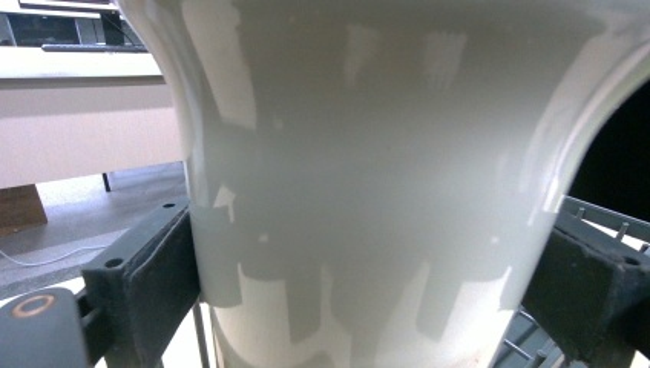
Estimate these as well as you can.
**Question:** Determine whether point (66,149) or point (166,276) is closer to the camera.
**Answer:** point (166,276)

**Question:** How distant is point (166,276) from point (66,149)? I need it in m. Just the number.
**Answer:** 1.45

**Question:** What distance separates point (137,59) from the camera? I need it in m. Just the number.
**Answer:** 1.23

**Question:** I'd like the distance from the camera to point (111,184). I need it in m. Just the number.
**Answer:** 1.93

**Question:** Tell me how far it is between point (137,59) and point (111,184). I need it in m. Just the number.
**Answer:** 1.01

